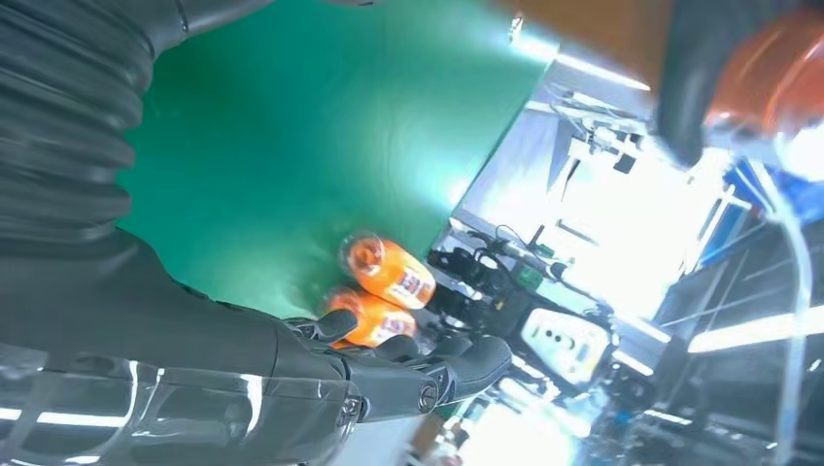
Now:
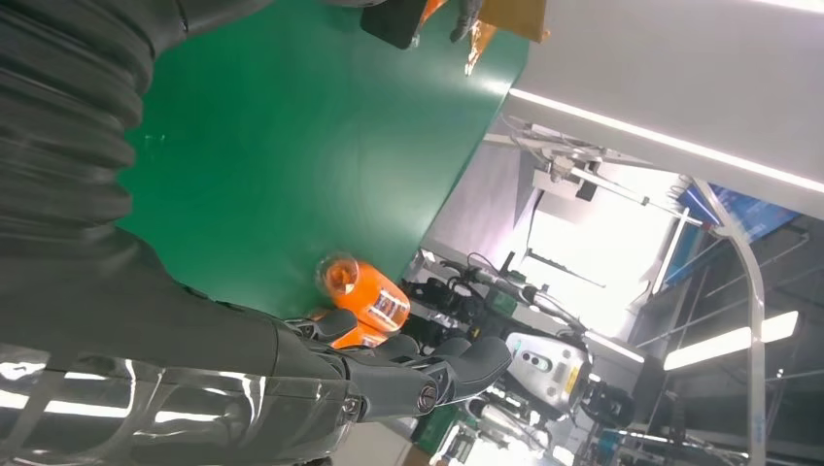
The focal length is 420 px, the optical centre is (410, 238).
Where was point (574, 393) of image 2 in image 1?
[596, 373]
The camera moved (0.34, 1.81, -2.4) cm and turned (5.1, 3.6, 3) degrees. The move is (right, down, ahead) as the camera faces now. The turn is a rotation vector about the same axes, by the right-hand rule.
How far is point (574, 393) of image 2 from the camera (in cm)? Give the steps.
Same point in image 1: (596, 373)
Lens distortion: small
Corrected for the turn = (596, 373) rotated by (-5.1, -3.6, -3) degrees = (578, 402)
Disparity in y = 402 − 393 = 9 px, too small to triangulate
Depth by eye ≈ 134.5 cm
